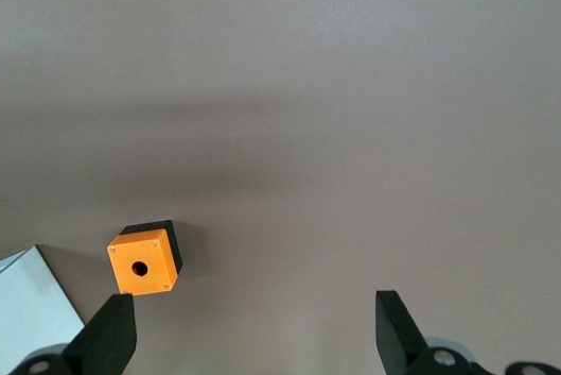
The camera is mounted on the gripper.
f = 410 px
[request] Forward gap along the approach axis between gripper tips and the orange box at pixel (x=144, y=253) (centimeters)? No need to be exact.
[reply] 36cm.
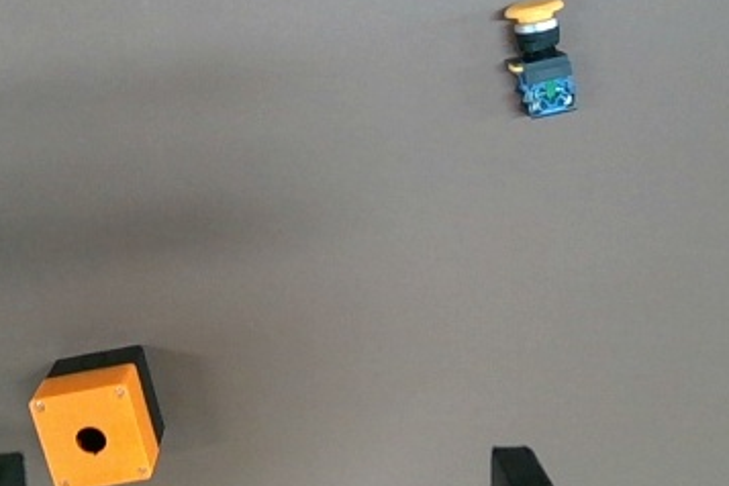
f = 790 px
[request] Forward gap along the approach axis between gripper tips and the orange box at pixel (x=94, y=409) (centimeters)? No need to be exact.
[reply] 38cm.
